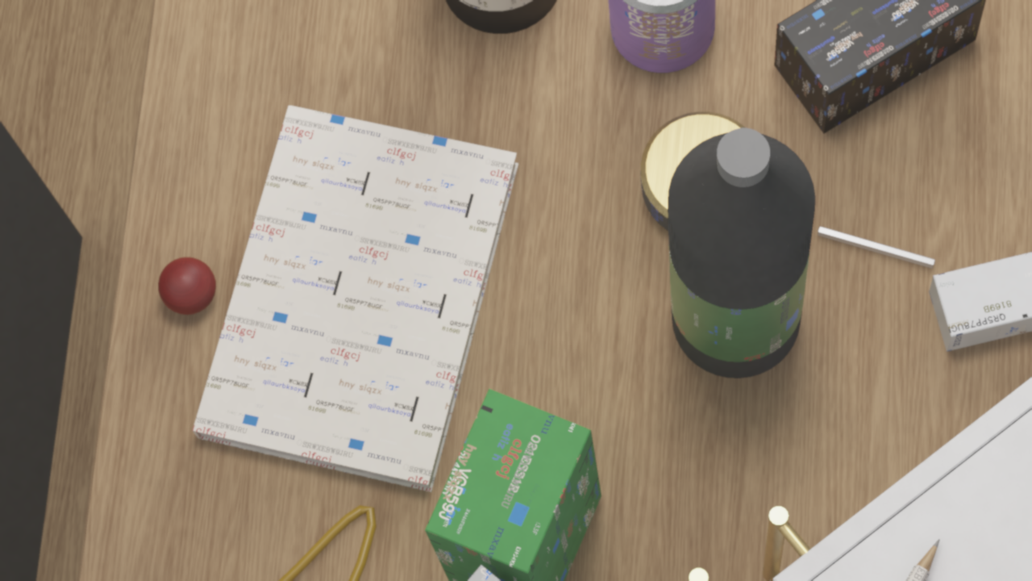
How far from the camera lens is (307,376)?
1716mm

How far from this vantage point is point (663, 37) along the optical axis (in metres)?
1.725

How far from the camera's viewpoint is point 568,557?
1.655m

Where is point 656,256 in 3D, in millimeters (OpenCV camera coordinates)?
(97, -24, 1747)

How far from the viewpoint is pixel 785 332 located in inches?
65.29

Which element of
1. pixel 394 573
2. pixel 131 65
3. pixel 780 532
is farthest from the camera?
pixel 131 65

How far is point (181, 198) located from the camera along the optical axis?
178.5 cm

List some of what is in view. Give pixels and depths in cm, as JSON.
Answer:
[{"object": "book", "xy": [357, 298], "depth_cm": 173.1}, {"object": "bottle", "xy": [738, 252], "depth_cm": 148.6}]

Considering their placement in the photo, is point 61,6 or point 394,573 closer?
point 394,573

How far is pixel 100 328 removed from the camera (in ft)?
8.755

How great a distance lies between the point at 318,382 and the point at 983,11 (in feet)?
1.704

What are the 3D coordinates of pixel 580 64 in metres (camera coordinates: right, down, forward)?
(0.045, -0.160, 1.795)

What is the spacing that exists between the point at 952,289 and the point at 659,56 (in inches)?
10.20

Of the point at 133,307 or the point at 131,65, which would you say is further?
the point at 131,65

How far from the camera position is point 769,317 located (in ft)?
5.243

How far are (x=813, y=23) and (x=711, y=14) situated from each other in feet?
0.239

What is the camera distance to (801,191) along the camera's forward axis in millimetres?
1490

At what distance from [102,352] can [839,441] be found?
116.2 cm
